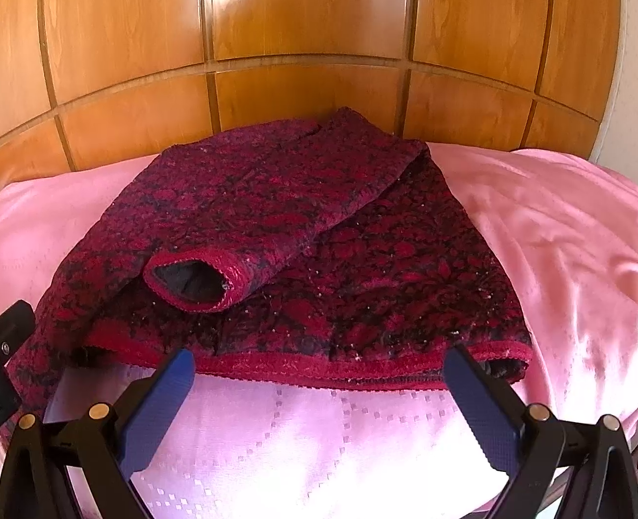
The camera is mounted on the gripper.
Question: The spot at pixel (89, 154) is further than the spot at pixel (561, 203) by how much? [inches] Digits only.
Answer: 5.9

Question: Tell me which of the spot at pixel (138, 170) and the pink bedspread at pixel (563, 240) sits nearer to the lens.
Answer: pink bedspread at pixel (563, 240)

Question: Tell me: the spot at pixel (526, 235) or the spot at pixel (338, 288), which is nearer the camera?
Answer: spot at pixel (338, 288)

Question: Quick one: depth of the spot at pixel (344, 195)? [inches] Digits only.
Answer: 11.6

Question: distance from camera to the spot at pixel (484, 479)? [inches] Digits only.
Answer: 5.5

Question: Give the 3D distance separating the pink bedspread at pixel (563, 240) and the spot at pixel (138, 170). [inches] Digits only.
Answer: 28.7

